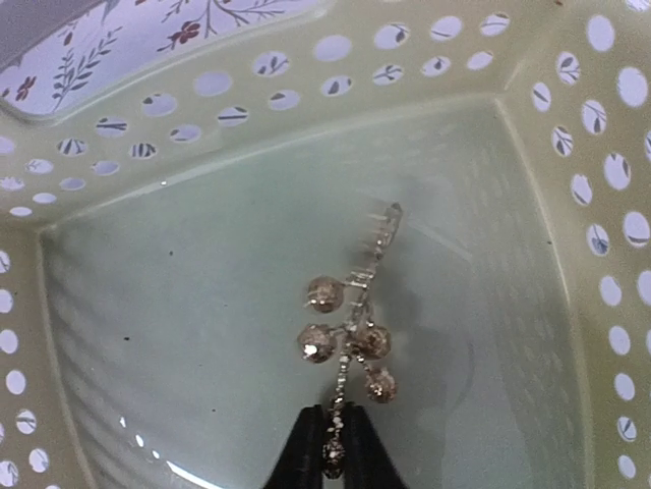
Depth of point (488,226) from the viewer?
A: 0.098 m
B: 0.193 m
A

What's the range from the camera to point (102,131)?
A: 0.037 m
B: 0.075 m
B

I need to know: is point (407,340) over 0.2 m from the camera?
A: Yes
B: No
B

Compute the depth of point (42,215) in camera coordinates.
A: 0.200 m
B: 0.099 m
B

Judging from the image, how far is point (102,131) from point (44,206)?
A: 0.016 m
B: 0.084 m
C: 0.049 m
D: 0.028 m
C

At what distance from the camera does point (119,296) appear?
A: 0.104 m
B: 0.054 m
A

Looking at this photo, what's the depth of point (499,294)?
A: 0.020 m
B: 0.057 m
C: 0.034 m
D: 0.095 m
D

